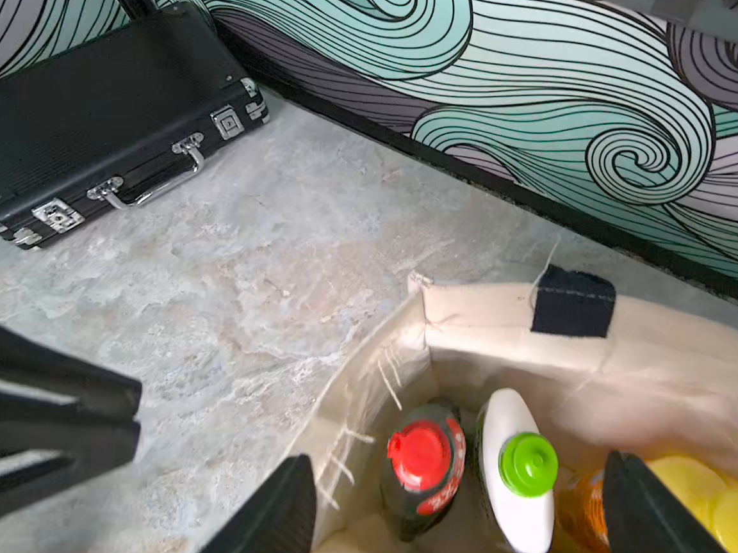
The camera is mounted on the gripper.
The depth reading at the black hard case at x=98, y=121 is 55.1 cm.
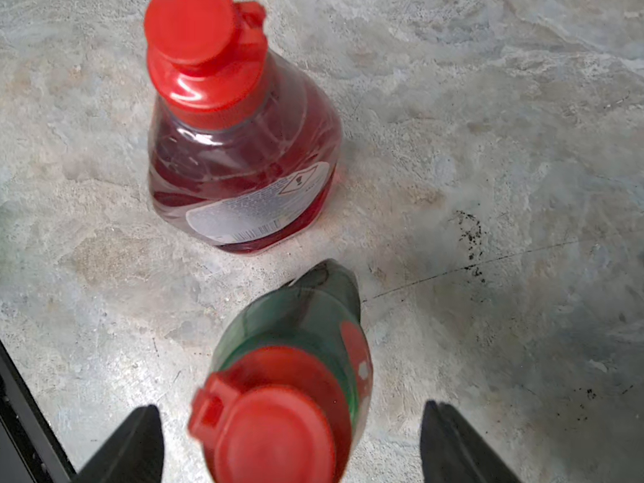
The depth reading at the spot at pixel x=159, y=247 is 28.8 cm.
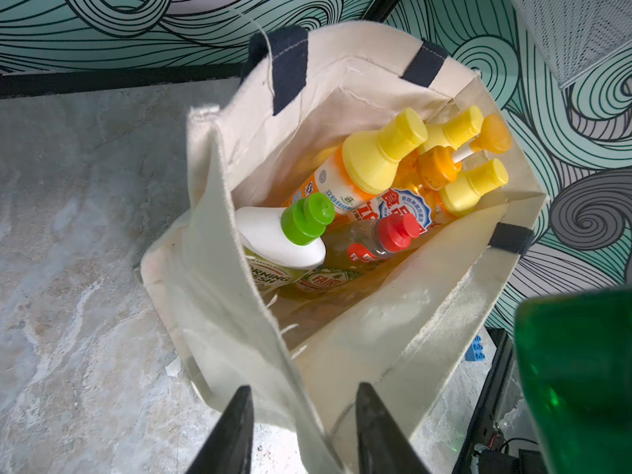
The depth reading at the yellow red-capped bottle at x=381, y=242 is 23.7 cm.
